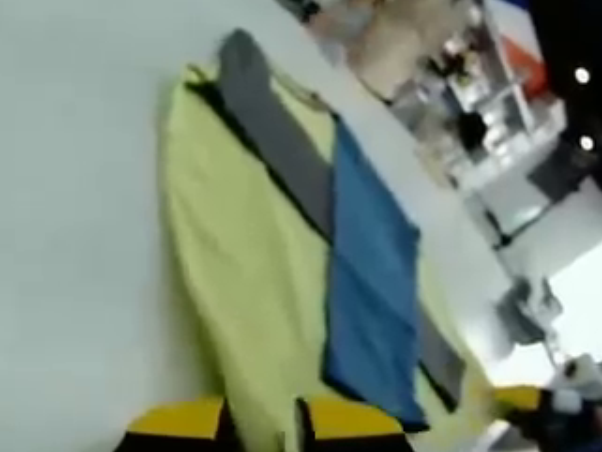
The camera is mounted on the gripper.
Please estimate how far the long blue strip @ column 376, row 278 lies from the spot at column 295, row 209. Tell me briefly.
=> 8.3cm or so.
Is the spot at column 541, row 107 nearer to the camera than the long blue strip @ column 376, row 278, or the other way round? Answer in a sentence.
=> The long blue strip @ column 376, row 278 is the nearer one.
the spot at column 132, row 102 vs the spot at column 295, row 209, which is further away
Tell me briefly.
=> The spot at column 295, row 209, I'd say.
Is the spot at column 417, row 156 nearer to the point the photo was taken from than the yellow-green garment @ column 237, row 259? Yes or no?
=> no
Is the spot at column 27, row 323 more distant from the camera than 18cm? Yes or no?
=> no
